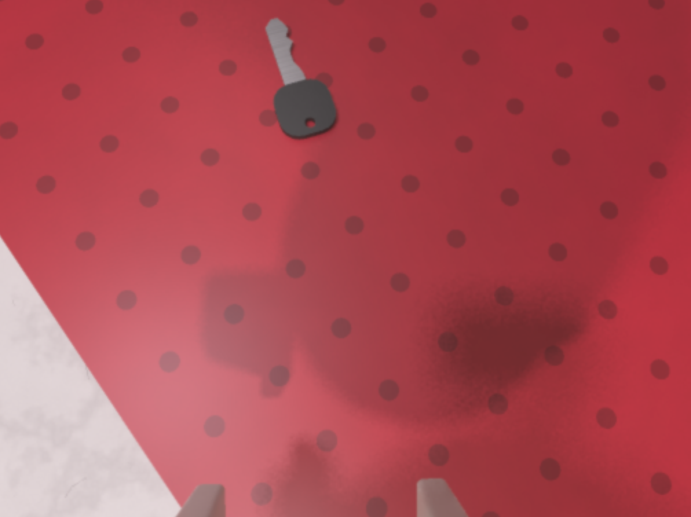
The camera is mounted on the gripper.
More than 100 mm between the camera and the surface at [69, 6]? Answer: Yes.
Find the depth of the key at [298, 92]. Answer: 186 mm.
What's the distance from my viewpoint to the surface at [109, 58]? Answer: 189 mm.
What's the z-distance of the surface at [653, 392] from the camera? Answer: 171 mm.
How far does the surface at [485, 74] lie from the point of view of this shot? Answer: 194 mm.
